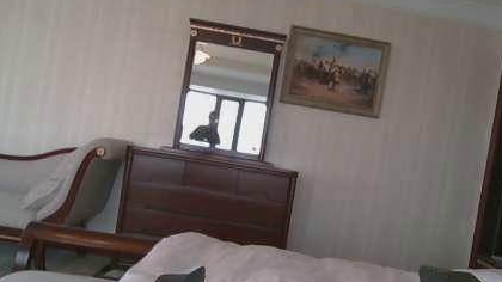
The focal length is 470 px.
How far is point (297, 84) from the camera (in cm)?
369.4
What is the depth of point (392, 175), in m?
3.805
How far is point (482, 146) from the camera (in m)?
3.864
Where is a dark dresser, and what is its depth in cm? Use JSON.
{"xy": [178, 190], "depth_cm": 317.1}
